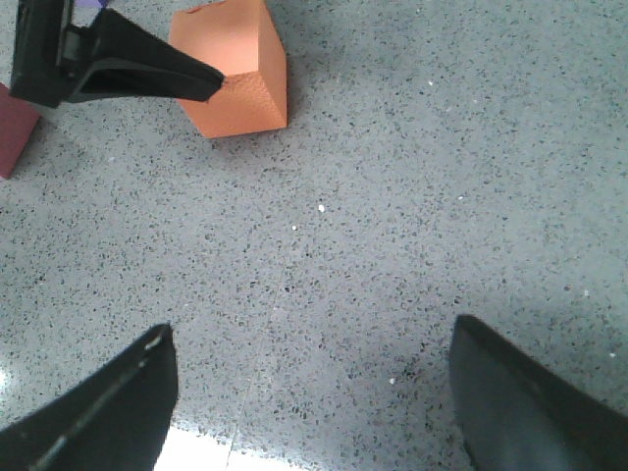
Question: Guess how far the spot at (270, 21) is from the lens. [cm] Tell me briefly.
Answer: The spot at (270, 21) sits 31.7 cm from the camera.

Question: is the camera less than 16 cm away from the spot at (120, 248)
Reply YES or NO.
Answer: NO

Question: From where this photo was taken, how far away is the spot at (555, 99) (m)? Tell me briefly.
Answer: The estimated depth of the spot at (555, 99) from the camera is 0.297 m.

